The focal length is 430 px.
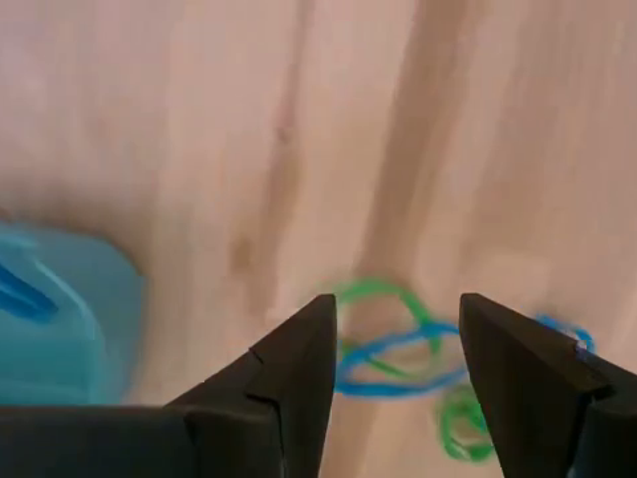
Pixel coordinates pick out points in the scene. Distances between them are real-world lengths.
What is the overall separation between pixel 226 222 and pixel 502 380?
0.474 feet

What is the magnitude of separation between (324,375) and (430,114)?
0.433ft

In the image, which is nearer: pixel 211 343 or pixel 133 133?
pixel 133 133

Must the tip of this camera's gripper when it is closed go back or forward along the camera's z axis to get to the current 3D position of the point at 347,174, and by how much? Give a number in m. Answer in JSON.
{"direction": "forward", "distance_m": 0.081}

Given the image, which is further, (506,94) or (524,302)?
(524,302)

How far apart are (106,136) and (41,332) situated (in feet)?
0.319

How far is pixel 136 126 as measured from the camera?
18.6 cm

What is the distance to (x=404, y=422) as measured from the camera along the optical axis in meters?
0.223

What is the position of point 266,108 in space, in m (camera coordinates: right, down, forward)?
(-0.021, -0.055, 0.183)

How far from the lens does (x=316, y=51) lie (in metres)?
0.176

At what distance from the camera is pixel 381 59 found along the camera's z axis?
176 mm

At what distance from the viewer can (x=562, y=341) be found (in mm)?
73

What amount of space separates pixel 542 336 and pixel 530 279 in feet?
0.455

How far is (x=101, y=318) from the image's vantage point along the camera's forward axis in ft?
0.497

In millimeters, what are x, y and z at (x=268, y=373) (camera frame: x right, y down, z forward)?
(-7, 20, 66)

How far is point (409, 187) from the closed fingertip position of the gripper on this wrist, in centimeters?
9.5

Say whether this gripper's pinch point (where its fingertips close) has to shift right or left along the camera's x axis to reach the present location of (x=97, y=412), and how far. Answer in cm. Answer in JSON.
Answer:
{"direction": "left", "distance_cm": 3.8}

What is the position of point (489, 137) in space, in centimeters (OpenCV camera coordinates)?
(7.5, -4.5, 18.3)

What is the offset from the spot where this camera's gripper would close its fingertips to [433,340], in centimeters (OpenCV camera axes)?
(3.7, 3.0, 10.1)

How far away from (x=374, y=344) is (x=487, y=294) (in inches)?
2.38

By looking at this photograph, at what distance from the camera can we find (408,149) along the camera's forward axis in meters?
0.186

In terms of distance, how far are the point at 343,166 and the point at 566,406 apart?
14.4 centimetres

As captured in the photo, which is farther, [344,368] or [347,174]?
[344,368]

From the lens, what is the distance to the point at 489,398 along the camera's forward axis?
8.4 cm

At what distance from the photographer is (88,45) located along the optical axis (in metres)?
0.178
